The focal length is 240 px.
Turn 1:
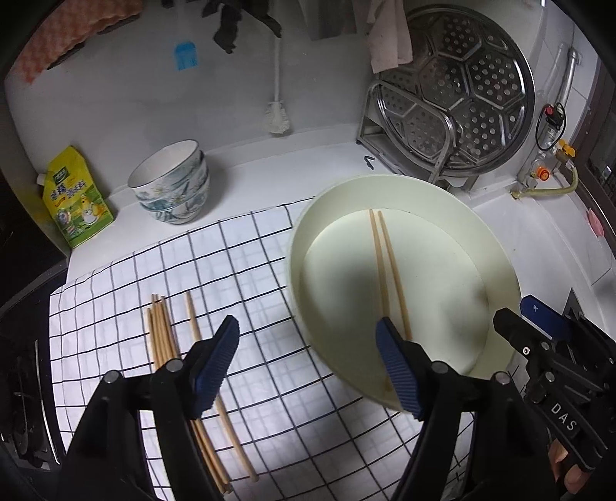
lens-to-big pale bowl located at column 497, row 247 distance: 243 mm
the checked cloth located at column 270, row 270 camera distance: 292 mm
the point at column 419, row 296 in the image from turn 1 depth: 257 mm
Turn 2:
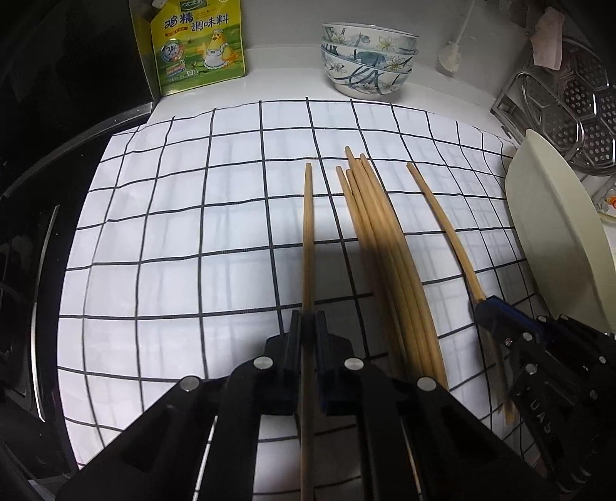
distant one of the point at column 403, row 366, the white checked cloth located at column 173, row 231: the white checked cloth located at column 173, row 231
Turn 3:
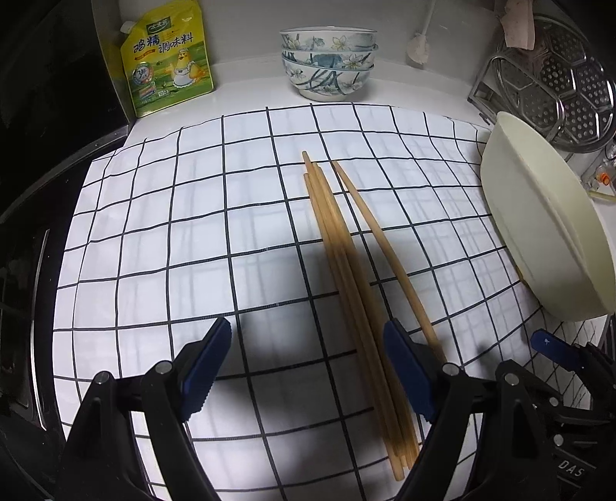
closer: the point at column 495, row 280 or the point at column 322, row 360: the point at column 322, row 360
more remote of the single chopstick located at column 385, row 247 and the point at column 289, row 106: the point at column 289, row 106
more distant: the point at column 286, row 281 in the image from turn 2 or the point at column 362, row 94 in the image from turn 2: the point at column 362, row 94 in the image from turn 2
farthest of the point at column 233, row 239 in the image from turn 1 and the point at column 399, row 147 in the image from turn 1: the point at column 399, row 147 in the image from turn 1
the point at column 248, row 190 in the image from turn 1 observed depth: 375 mm
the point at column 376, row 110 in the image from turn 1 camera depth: 388 mm
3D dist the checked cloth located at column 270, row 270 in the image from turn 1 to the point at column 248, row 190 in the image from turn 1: 161 mm
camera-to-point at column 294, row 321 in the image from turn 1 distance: 259 mm
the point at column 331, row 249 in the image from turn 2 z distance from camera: 152 mm
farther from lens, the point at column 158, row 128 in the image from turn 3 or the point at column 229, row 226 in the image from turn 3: the point at column 158, row 128 in the image from turn 3
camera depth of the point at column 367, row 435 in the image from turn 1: 190 mm
